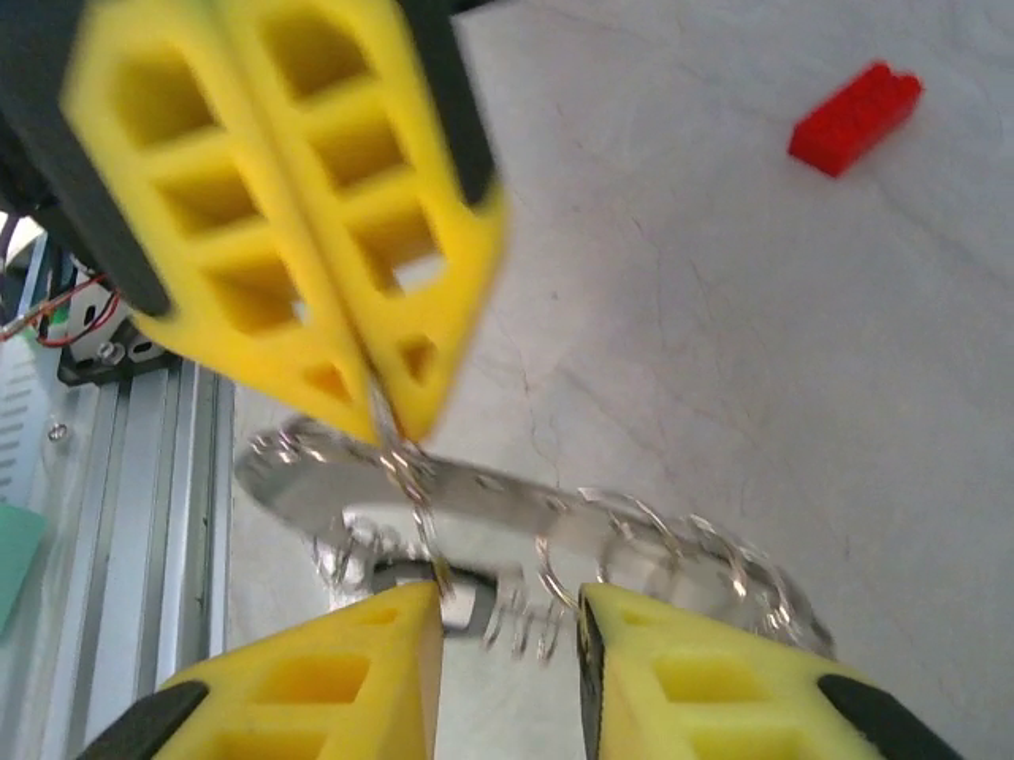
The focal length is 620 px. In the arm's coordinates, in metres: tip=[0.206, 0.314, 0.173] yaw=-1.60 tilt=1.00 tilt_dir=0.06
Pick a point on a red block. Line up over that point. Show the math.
Red block: at (856, 116)
Spot straight below the gripper: (567, 695)
Offset right in the picture ≈ 0.165 m
Offset up in the picture ≈ 0.260 m
Picture right, in the arm's axes = (cos(yaw), sin(yaw)) = (cos(-1.60), sin(-1.60)) = (-0.029, -1.000)
Picture up, in the arm's axes = (-sin(yaw), cos(yaw)) = (1.000, -0.029)
Move = offset right · picture right + offset up · picture up = 0.165 · (-0.029, -1.000) + 0.260 · (1.000, -0.029) = (0.255, -0.173) m
Goal = tip + move = (0.206, 0.314) + (0.255, -0.173) = (0.461, 0.141) m
Distance to move = √(0.255² + (-0.173)²) = 0.308 m
Lined up before the move (within 0.02 m)? 0.308 ≥ 0.02, so no
